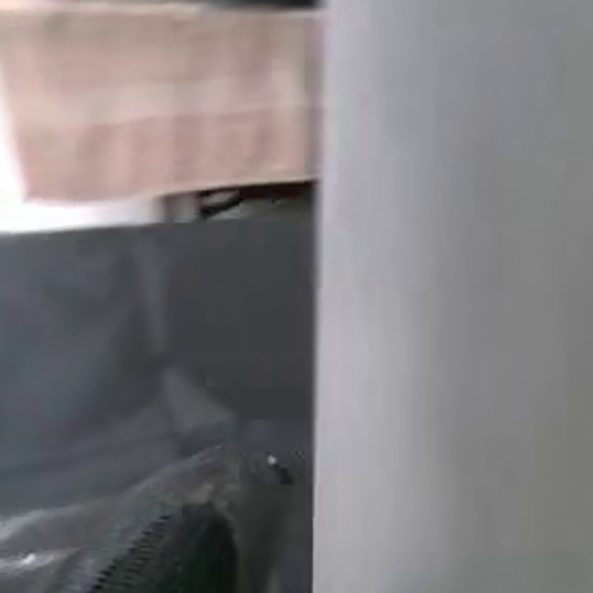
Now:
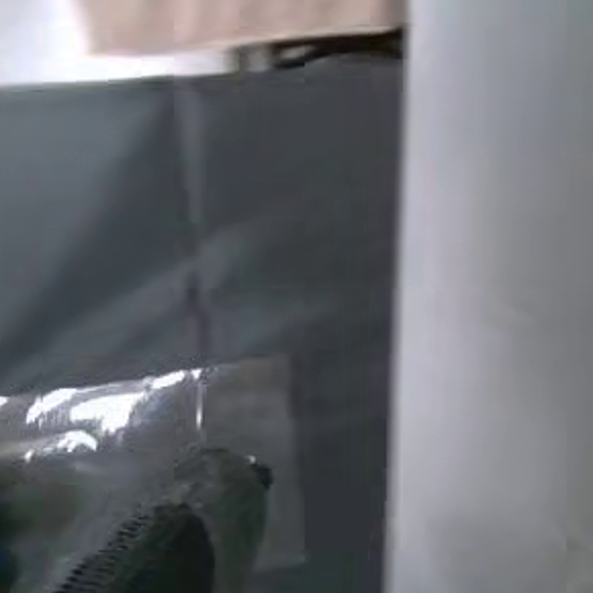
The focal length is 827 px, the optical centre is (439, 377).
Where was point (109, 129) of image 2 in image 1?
[68, 276]
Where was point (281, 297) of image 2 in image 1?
[241, 427]
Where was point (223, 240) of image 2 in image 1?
[183, 376]
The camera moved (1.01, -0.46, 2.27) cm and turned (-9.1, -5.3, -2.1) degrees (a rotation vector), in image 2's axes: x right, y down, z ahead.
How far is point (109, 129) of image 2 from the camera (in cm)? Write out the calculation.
Match in image 1: (68, 276)
Lens distortion: small
With the camera's turn undone = (68, 276) rotated by (9.1, 5.3, 2.1) degrees = (152, 133)
Shift in x = 152 − 109 = 43 px
Pixels from centre = 152 − 439 = -287 px
Depth = (focal length × move right − pixels from centre × move ahead) / shift = (827 × 1.01 − (-287) × 2.27) / 43 = (835.27 − (-651.49)) / 43 = 1486.76 / 43 = 34.6 cm
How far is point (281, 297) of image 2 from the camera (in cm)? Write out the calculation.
Match in image 1: (241, 427)
Lens distortion: small
With the camera's turn undone = (241, 427) rotated by (9.1, 5.3, 2.1) degrees = (321, 290)
Shift in x = 321 − 281 = 40 px
Pixels from centre = 321 − 439 = -118 px
Depth = (focal length × move right − pixels from centre × move ahead) / shift = (827 × 1.01 − (-118) × 2.27) / 40 = (835.27 − (-267.86)) / 40 = 1103.13 / 40 = 27.6 cm
